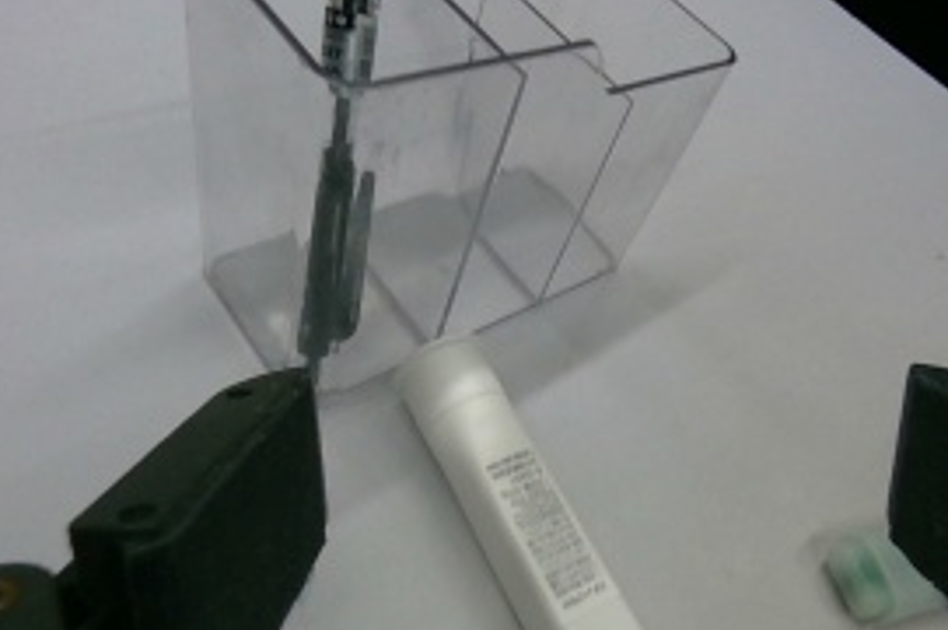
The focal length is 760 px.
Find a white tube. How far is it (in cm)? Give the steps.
Pixel: (515, 526)
Edges: (472, 531), (556, 488)
Size in pixels = √((556 - 472)² + (531 - 488)²) = 94 px
Physical size ≈ 2.3 cm
Depth = focal length · physical size / size in pixels = 760 · 2.3 / 94 = 18.6 cm
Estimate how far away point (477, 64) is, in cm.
14.0
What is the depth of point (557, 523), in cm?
18.0
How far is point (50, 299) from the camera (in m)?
0.20
